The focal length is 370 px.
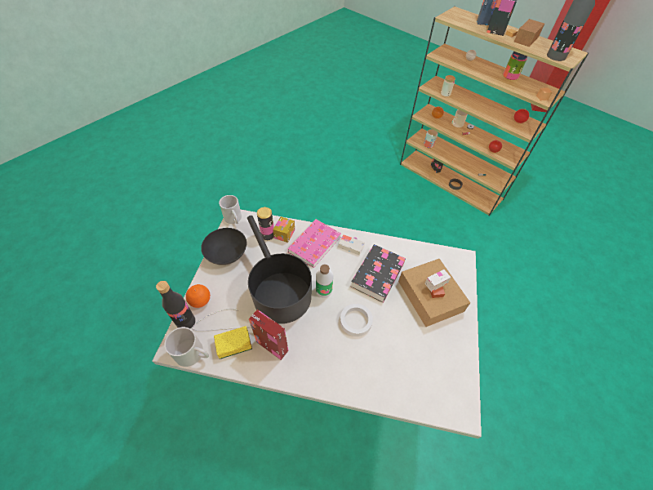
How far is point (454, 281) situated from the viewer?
1.23 meters

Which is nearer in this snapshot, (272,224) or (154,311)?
(272,224)

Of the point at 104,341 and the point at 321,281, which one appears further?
the point at 104,341

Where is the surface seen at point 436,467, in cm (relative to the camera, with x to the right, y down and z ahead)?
(49.1, 99.6, 166.9)

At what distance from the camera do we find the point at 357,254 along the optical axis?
1.36 metres

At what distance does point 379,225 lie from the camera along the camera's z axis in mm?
2495

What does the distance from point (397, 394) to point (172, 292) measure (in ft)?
2.31

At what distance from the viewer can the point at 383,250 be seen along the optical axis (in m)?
1.34

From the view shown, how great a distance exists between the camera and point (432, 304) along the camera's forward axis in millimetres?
1180

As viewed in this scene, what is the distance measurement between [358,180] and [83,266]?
6.155 ft

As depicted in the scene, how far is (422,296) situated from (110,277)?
1.89 m

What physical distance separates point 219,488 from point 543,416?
1539mm

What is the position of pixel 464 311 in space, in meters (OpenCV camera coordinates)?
(0.455, 0.220, 1.233)

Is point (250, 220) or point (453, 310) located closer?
point (453, 310)

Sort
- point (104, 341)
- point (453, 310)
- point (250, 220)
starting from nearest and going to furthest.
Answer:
point (453, 310) → point (250, 220) → point (104, 341)

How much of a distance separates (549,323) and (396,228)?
1040 millimetres

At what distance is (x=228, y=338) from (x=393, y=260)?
604 millimetres

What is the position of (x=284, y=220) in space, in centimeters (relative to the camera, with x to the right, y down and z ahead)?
(-15.6, -9.3, 138.7)

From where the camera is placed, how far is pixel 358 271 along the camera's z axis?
1.28m

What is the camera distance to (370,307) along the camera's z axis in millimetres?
1241

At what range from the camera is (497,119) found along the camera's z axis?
2.17m

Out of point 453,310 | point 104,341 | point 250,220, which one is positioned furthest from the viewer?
point 104,341

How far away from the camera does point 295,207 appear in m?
2.58
